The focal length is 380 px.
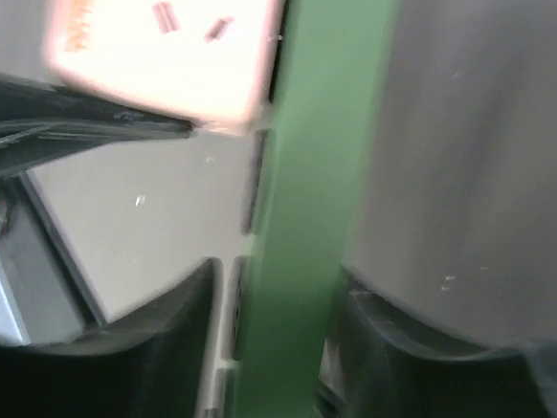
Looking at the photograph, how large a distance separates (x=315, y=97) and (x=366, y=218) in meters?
0.107

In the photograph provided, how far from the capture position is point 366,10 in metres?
0.094

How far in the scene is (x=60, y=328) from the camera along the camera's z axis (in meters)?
0.397

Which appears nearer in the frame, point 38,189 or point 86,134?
point 86,134

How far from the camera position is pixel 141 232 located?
1.023 feet

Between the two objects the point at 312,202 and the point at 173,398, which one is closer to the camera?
the point at 173,398

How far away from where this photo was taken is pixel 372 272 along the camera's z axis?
191mm

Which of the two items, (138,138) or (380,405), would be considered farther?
(138,138)

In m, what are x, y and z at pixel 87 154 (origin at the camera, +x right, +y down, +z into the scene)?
(-0.187, -0.053, 0.366)

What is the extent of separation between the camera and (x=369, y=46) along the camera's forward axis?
95 mm

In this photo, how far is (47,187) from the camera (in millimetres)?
422

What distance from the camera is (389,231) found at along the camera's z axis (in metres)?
0.185

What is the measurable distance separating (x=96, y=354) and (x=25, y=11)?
54.6cm

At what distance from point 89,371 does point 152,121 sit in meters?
0.081

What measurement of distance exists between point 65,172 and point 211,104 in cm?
35.8

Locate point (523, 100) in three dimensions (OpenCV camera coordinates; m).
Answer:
(0.100, -0.044, 0.151)

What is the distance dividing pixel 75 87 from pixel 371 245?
14.6cm

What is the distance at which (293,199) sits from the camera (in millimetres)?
102

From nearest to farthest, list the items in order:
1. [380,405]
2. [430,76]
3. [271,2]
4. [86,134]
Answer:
[380,405], [271,2], [86,134], [430,76]

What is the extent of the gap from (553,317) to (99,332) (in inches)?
6.38

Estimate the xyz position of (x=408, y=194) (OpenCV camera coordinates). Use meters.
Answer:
(0.062, -0.007, 0.180)

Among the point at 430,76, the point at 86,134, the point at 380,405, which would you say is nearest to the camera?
the point at 380,405

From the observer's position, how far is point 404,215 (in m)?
0.181
